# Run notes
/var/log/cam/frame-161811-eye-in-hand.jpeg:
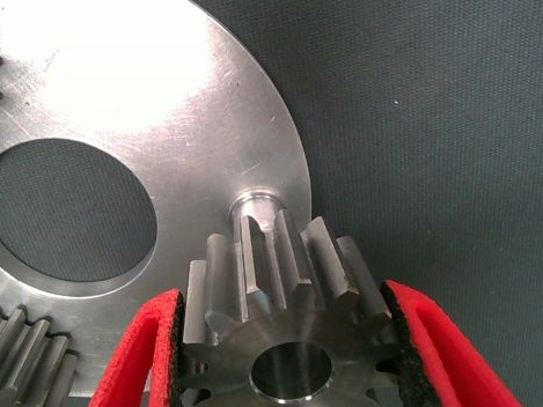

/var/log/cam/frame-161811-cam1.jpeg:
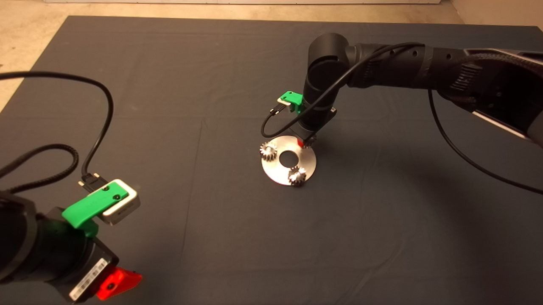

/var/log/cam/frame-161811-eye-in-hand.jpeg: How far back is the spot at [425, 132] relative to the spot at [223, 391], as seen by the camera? 4.3 cm.
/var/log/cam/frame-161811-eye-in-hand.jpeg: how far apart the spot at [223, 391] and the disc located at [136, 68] 7.6 cm.
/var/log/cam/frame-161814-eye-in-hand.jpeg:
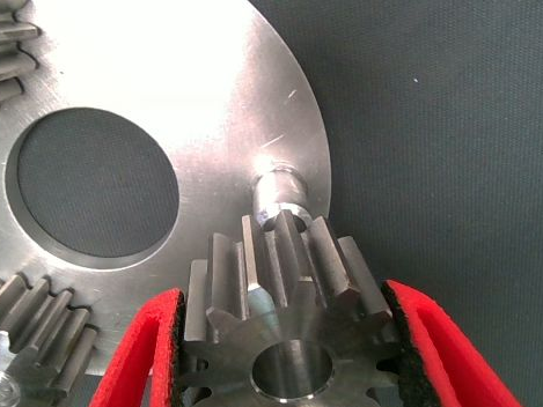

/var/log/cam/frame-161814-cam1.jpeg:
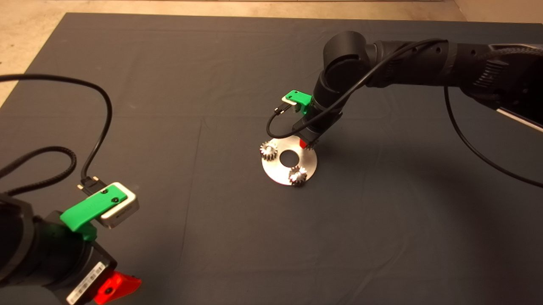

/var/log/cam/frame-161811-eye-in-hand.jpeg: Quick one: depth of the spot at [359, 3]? 11.0 cm.
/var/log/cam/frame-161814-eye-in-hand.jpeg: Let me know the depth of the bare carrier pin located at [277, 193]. 11.5 cm.
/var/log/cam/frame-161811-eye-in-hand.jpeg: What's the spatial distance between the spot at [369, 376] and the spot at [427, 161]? 7.0 cm.
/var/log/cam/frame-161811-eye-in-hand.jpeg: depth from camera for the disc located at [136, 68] 10.7 cm.
